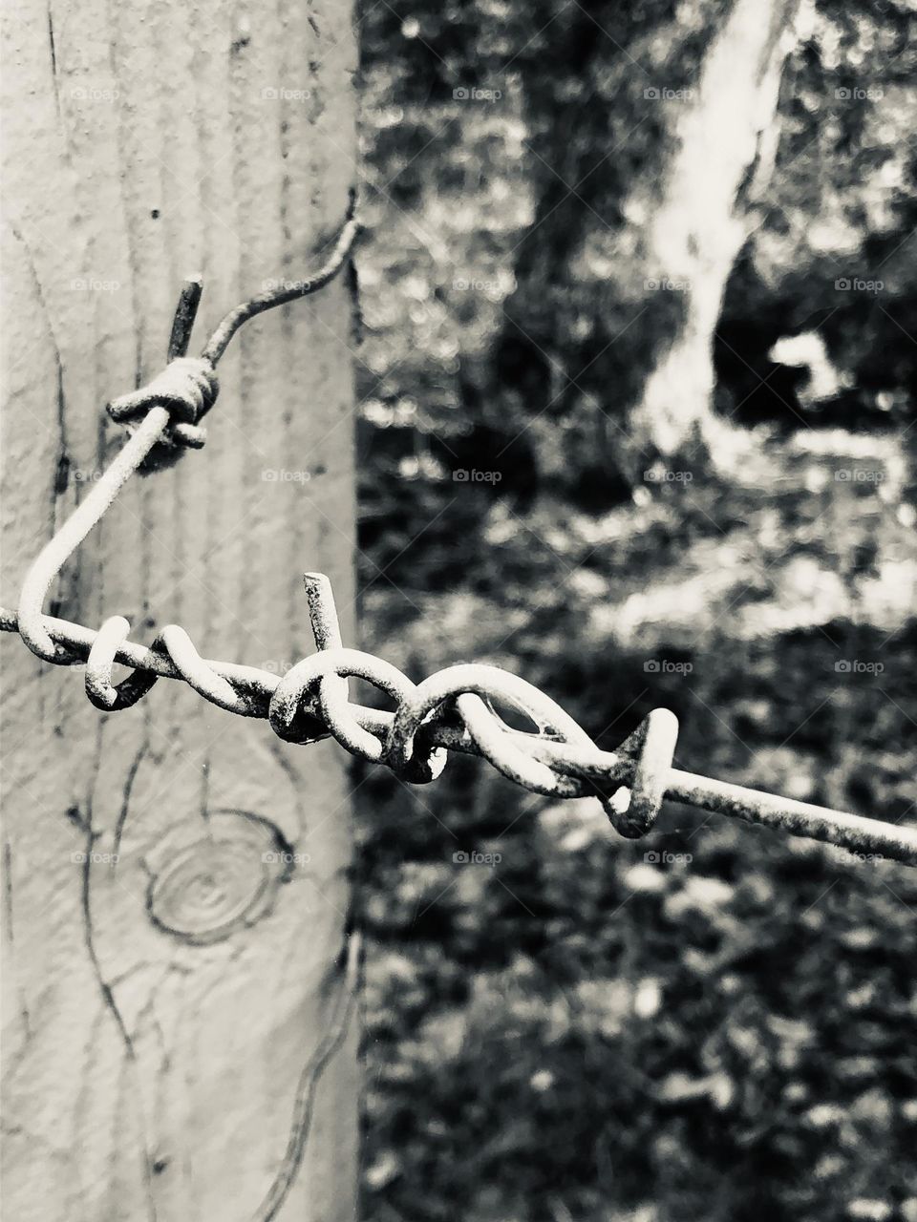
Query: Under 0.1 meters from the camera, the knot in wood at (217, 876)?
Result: no
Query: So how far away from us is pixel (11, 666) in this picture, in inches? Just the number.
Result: 9.3
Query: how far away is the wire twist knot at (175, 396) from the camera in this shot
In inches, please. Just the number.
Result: 9.0
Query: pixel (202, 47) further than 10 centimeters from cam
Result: yes
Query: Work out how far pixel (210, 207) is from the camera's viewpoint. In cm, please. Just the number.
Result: 23.8
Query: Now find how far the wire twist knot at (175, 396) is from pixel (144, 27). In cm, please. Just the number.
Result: 5.7
